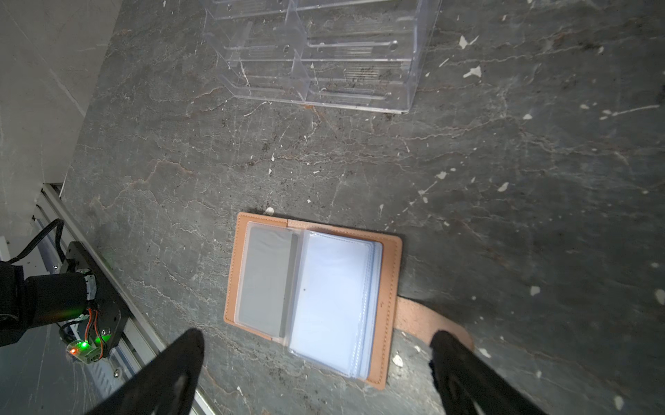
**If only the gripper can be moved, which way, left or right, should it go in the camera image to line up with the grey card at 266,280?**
left

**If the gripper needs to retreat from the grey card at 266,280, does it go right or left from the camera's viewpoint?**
right

